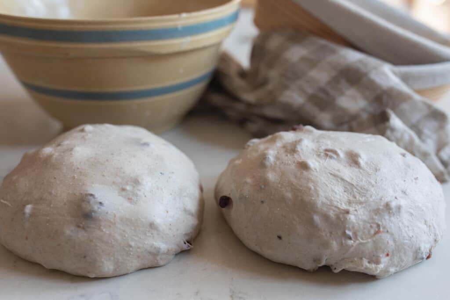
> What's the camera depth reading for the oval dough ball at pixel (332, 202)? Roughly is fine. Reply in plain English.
The depth of the oval dough ball at pixel (332, 202) is 510 millimeters.
